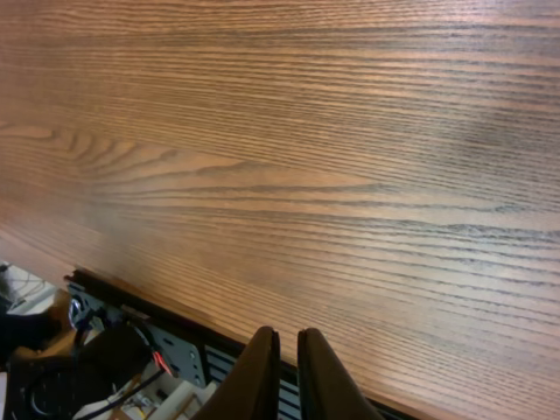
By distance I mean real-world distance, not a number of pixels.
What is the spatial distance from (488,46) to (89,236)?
0.457 m

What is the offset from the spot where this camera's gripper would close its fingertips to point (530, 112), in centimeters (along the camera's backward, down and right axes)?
(-8.8, -8.3, 12.2)

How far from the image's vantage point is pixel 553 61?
0.170 metres

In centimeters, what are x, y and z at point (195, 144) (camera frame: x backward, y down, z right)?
(-31.0, -5.4, -6.9)

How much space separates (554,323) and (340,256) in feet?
0.452

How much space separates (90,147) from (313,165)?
0.253 metres

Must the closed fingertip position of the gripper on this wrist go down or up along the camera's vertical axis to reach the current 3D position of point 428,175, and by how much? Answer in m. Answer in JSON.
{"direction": "up", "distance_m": 0.055}

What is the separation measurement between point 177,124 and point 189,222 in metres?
0.094

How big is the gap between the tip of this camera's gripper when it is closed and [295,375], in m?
0.283

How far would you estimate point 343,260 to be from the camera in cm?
28.2

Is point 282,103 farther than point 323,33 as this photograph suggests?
Yes

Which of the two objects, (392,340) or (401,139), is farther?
(392,340)

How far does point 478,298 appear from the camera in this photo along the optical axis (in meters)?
0.238

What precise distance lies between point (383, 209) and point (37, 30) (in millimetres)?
353

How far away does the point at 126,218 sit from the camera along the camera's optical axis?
40.9 cm

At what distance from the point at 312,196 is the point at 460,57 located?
12.7cm

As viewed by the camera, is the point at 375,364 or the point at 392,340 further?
the point at 375,364

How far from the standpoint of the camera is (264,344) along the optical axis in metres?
0.081

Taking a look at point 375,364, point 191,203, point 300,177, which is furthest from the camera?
point 191,203

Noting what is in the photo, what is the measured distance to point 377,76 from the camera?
0.214 m

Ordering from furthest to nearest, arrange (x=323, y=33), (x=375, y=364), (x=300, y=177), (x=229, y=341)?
(x=229, y=341)
(x=375, y=364)
(x=300, y=177)
(x=323, y=33)

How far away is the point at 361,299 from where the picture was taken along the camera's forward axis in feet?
0.948

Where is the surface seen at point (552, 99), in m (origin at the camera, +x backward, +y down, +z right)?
(-0.176, -0.053, 0.130)

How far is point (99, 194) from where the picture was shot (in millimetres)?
416

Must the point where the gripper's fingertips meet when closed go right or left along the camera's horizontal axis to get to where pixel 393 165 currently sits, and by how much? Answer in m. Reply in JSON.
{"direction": "right", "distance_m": 0.068}

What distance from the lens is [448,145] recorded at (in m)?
0.209

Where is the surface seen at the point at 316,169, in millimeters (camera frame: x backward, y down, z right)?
(-261, -28, 26)
